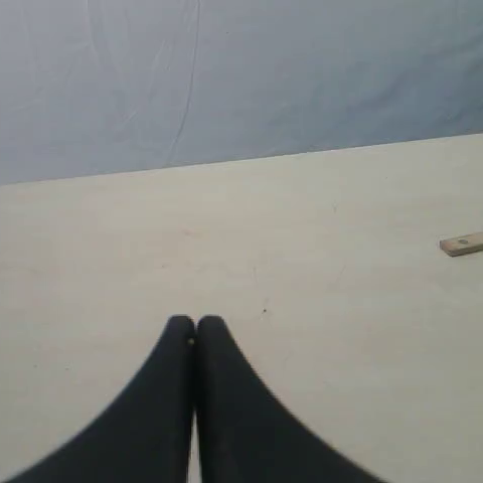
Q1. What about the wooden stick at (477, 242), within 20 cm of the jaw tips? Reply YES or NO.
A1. NO

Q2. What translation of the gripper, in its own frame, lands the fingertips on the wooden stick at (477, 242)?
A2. right: 26.1 cm / down: 11.0 cm / forward: 32.4 cm

